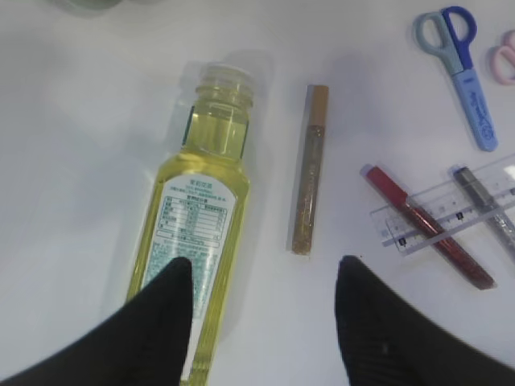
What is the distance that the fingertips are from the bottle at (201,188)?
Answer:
12.3 centimeters.
